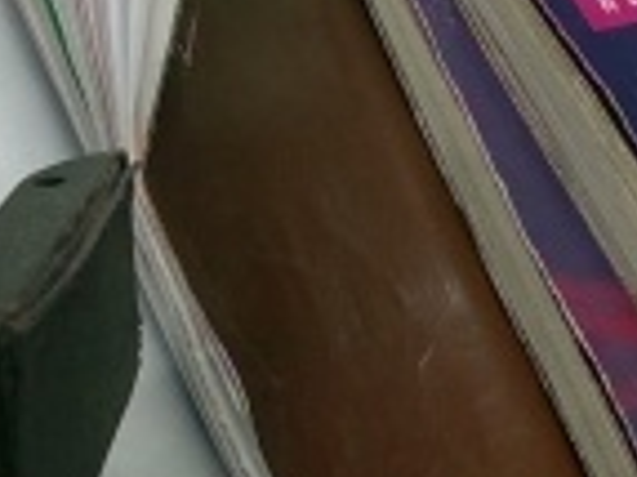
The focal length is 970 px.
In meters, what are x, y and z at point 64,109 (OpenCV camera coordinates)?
(-0.040, -0.021, 0.152)

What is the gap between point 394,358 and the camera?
0.146 meters

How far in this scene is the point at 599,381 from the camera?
147 mm

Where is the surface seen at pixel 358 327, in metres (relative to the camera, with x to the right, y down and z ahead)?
(0.006, 0.013, 0.146)

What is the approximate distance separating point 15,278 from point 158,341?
65 millimetres

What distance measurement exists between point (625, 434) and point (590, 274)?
25 mm

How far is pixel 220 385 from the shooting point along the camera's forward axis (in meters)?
0.130

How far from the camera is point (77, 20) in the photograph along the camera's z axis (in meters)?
0.138

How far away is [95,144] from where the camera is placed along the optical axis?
0.140m

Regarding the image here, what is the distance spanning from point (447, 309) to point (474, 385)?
0.041 ft

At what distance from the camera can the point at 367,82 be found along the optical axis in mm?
171

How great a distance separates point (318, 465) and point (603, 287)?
0.055 meters

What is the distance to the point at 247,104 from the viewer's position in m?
0.157

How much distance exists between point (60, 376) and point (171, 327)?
5.6 cm

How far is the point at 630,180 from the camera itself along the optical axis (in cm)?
15.5

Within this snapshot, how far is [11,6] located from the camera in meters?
0.158

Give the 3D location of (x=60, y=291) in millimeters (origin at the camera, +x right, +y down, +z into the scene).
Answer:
(-20, 4, 76)

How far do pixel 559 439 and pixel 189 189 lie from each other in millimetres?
67
